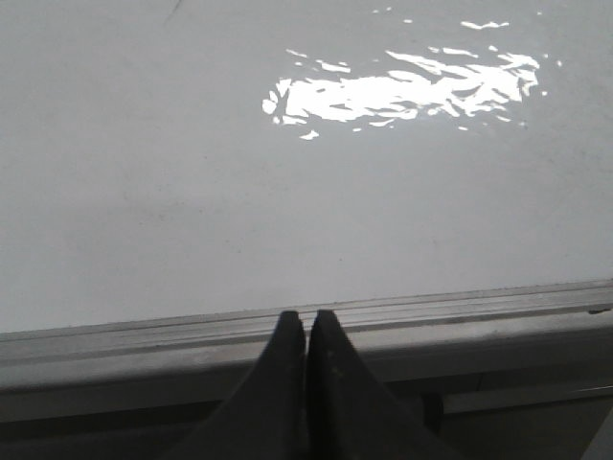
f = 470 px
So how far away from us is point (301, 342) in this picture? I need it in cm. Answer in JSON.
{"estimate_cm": 9.4}

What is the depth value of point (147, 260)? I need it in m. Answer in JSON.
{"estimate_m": 0.175}

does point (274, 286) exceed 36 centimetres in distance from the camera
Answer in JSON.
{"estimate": false}

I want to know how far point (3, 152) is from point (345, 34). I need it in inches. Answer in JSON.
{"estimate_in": 5.6}

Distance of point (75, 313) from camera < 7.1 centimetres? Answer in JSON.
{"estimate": false}

